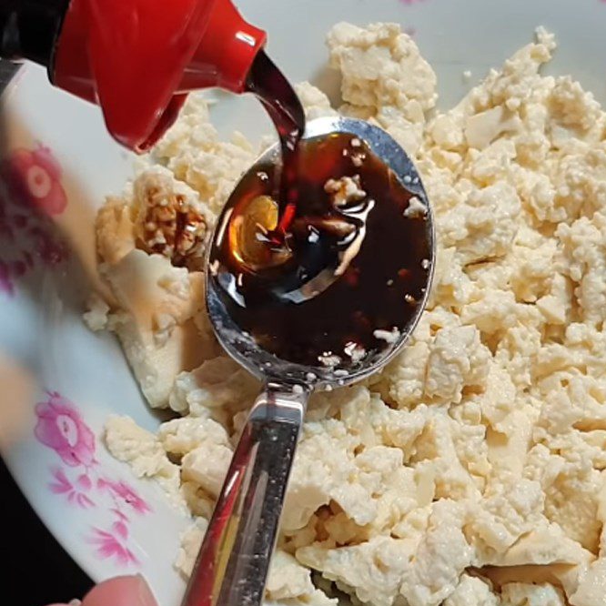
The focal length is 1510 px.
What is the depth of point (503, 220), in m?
0.356
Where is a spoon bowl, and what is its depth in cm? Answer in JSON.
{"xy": [225, 277], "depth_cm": 33.0}
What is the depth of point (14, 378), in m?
0.304
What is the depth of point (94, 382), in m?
0.323
